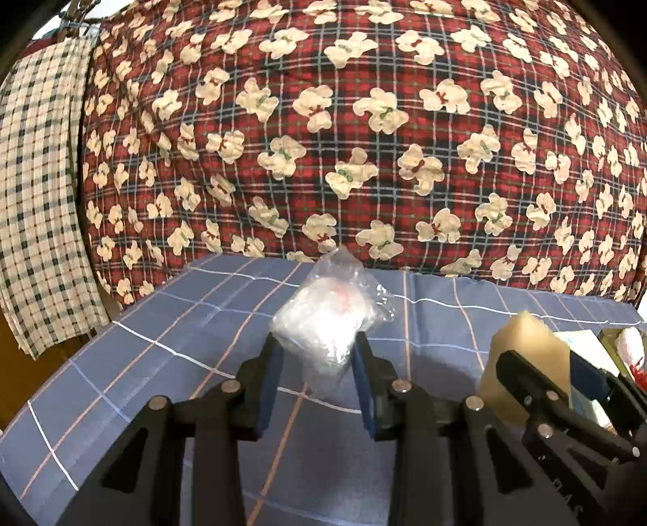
(1) I'm wondering how far the blue checked tablecloth near (162, 324) is from the surface at (287, 395).
a: 31.3 in
b: 3.5 in
c: 7.2 in
d: 15.0 in
Solution: c
(2) Please determine how far apart the surface at (154, 345) and the surface at (189, 138) are.
a: 8.8 in
b: 21.3 in
c: 13.7 in
Solution: c
(3) From the camera, how far is the surface at (254, 389)?
a: 2.9 in
b: 1.5 in
Solution: a
(4) What's the camera depth reading for the blue checked tablecloth near (162, 324)?
a: 10.1 in
b: 20.6 in
c: 14.4 in
Solution: a
(5) How far are the surface at (289, 297) and the surface at (365, 103) from each other?
a: 3.8 in
b: 2.2 in
c: 6.6 in
d: 11.4 in
Solution: d
(6) Using depth, how far is the surface at (254, 389) from the surface at (380, 187)?
a: 24.0 in
b: 13.0 in
Solution: b
